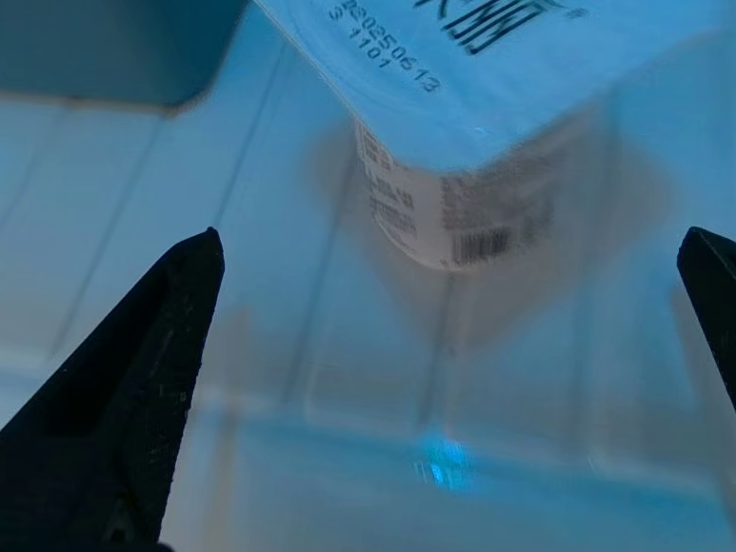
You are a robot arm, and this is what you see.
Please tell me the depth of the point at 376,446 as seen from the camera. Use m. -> 0.141 meters.
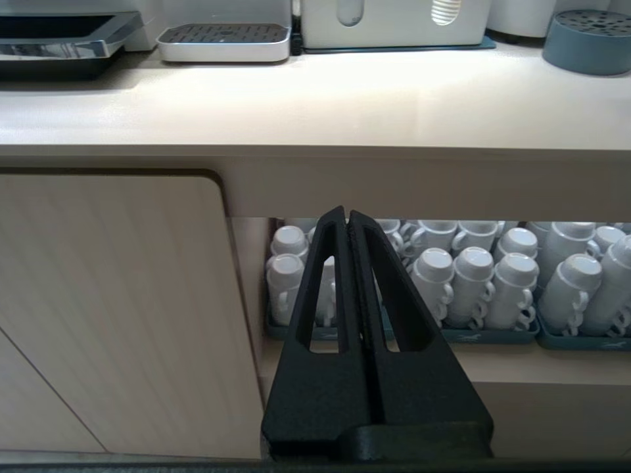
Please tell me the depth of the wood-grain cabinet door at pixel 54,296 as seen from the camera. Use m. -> 0.627 meters.
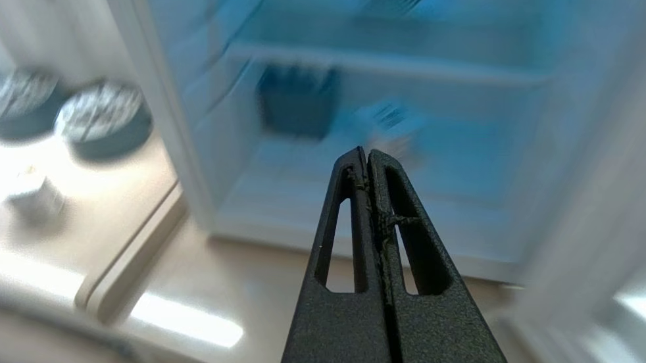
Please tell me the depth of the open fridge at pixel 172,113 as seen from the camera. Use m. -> 0.384 meters.
